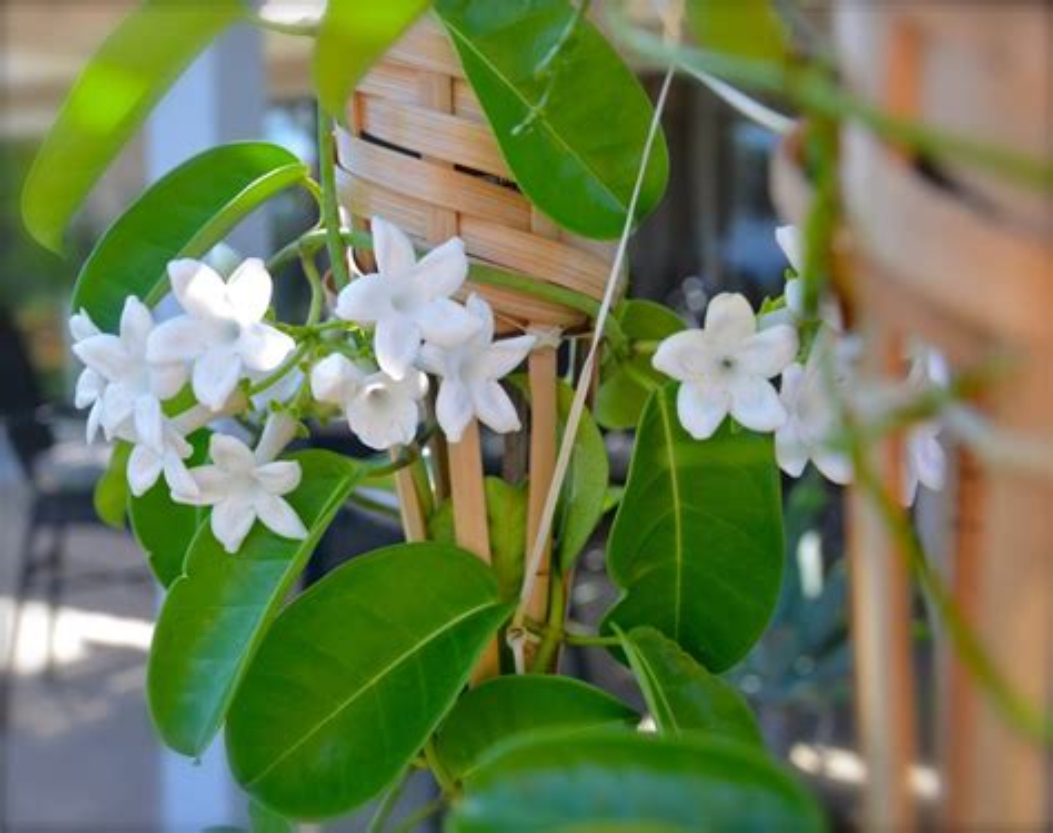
**Guess how far the white flower seen at x=407, y=298 is from the lens. Report lengths in centimetres. Round it. Don't use digits.**
Sixty-five centimetres

**Guess how far the flower cluster seen at x=287, y=378 is from the lens. Report lengths in centimetres. Round it. Don't use digits.**
Seventy-two centimetres

**Guess how far the point at x=883, y=81 is from the lens. Report lengths in centimetres. Round it. Don't use digits.**
Forty-six centimetres

**Guess how far the leaf stem seen at x=332, y=201 is from the lens. Report lengths in centimetres. Round it. Don't use digits.**
Seventy-one centimetres

**Guess how far the white string seen at x=580, y=396 is from the lens. Report lengths in centimetres. Round it. Don't use digits.**
Sixty-eight centimetres

**Guess how far the green leaf seen at x=232, y=607 is from the lens. Report lengths in centimetres. Round it. Don't use digits.**
Seventy centimetres

